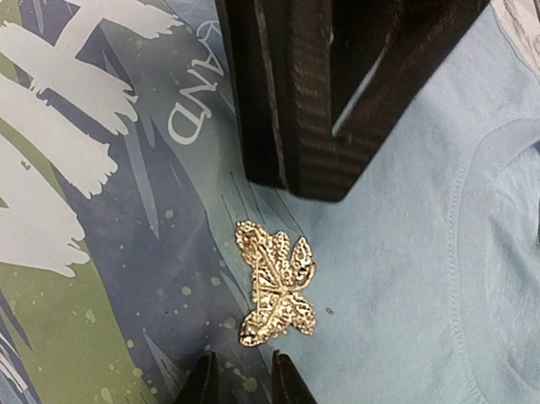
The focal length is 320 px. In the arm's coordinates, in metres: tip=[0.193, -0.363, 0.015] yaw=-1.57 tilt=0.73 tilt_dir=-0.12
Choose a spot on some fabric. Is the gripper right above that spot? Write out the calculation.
Fabric: at (91, 192)
Going straight down, the gripper lands at: (244, 367)
Gap right in the picture ≈ -0.055 m
Gap up in the picture ≈ 0.059 m
Picture right, in the arm's axes = (cos(yaw), sin(yaw)) = (cos(-1.57), sin(-1.57)) = (0.001, -1.000)
Picture up, in the arm's axes = (-sin(yaw), cos(yaw)) = (1.000, 0.001)
Move = gap right · picture right + gap up · picture up = -0.055 · (0.001, -1.000) + 0.059 · (1.000, 0.001) = (0.059, 0.055) m
Target = tip + move = (0.193, -0.363) + (0.059, 0.055) = (0.252, -0.308) m
Length of the move = √(0.059² + 0.055²) = 0.081 m
Lined up (within 0.02 m)? 0.081 ≥ 0.02, so no
